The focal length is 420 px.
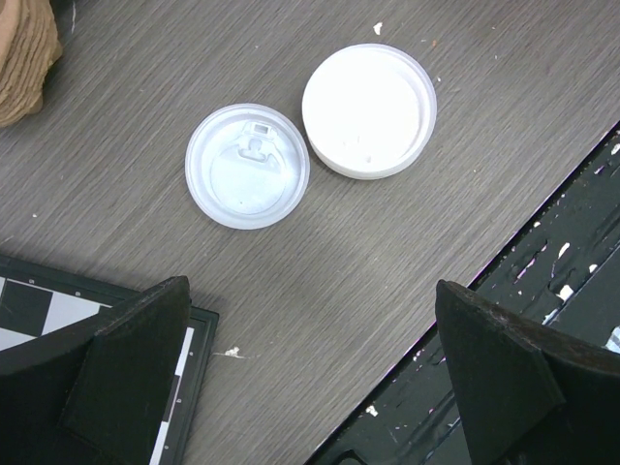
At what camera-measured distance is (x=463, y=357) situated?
0.388 feet

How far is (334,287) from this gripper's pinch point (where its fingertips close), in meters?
0.180

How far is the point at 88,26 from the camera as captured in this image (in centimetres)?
33.3

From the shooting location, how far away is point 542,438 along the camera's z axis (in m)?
0.078

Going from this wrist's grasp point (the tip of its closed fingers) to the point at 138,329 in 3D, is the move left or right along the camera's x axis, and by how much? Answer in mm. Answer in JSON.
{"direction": "left", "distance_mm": 44}

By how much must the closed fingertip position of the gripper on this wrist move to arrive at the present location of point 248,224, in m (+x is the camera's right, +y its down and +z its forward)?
(-0.047, -0.025, 0.166)

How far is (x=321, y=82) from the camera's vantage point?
292 mm

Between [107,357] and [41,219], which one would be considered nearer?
[107,357]

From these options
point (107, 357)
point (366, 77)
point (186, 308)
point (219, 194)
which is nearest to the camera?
point (107, 357)

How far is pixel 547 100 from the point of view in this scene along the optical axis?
0.328 metres

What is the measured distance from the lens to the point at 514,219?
326 mm

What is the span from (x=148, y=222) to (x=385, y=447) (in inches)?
10.01

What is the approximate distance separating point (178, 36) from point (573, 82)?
31.7cm

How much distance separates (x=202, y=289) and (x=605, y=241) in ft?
1.050

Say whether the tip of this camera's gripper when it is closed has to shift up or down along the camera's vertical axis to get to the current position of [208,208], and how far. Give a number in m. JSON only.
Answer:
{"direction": "up", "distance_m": 0.037}

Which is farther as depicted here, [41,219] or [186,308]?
[41,219]

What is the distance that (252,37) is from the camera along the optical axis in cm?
33.2

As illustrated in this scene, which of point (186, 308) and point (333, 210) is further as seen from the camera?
point (333, 210)

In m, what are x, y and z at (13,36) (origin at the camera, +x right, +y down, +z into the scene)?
(-0.178, -0.118, 0.253)

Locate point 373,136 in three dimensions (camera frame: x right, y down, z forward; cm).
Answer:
(4.5, -6.8, 29.4)

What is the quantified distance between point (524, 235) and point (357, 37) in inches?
8.09

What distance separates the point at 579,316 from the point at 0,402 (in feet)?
1.206

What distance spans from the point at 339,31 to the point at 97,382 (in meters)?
0.317

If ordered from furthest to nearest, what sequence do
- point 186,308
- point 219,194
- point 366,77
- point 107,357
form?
point 219,194, point 366,77, point 186,308, point 107,357

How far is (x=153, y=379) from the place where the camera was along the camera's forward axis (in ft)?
0.382

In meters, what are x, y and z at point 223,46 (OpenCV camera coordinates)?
(-0.068, -0.147, 0.332)

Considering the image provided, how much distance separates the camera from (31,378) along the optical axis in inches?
2.66
